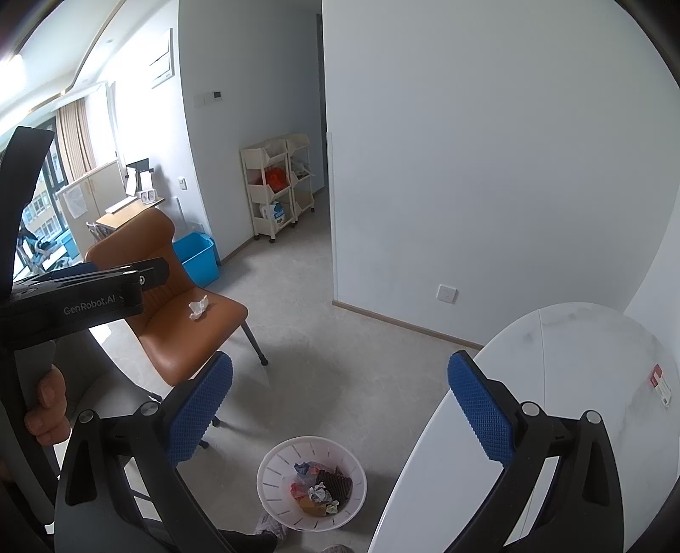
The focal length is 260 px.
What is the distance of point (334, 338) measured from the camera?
1422 mm

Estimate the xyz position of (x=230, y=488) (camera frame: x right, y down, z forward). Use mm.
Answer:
(-466, 879, 782)

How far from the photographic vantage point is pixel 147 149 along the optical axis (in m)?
1.52

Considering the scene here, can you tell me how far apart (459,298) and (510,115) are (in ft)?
2.81

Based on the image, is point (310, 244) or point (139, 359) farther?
point (310, 244)

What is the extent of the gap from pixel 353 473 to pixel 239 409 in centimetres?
76.4

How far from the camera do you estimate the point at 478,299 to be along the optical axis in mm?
1130

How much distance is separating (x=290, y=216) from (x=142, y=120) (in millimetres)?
1648

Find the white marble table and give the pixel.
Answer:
[574, 383]

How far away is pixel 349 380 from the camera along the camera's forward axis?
3.991 feet

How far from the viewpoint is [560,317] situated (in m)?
0.50

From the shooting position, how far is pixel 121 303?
93mm

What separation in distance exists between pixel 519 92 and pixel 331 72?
2.322 feet

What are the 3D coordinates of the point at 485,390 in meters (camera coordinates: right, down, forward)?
(0.055, 0.042, 0.083)

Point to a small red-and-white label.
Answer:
[661,385]

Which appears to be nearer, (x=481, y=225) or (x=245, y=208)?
(x=481, y=225)

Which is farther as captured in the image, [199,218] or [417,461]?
[199,218]

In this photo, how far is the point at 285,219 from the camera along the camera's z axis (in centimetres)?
227.6

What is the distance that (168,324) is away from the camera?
2.989ft
